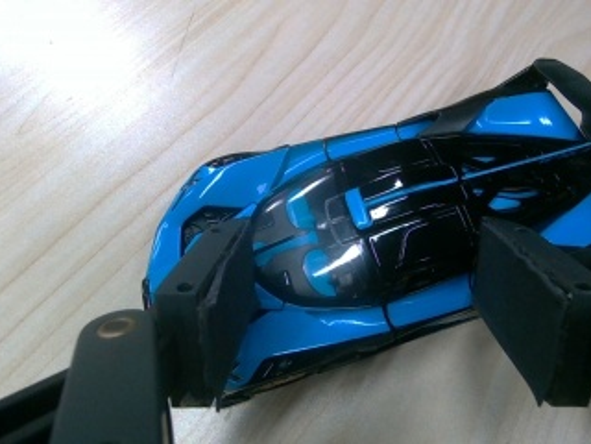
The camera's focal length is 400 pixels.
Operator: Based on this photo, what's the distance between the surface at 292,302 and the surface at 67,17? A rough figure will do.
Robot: 185 millimetres.
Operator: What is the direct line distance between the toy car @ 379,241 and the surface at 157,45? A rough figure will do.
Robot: 148 millimetres.
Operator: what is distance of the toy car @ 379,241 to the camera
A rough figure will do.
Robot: 94 millimetres.
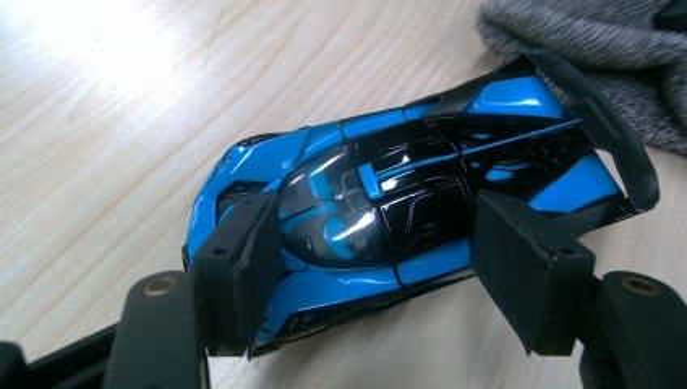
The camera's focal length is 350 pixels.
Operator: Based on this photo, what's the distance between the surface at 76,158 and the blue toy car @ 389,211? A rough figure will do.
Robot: 135 millimetres.
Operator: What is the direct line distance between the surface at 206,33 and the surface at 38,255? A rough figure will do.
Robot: 125 millimetres.
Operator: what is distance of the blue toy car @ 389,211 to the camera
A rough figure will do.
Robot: 103 millimetres.
